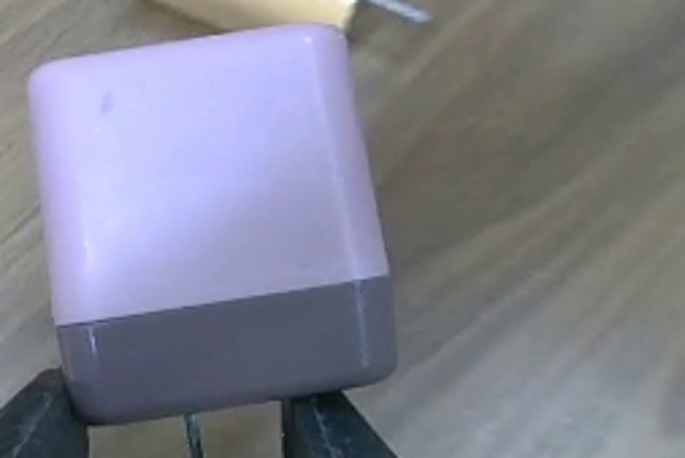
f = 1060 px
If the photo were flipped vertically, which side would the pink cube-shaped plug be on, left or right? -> left
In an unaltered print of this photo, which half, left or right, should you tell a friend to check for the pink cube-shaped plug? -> left
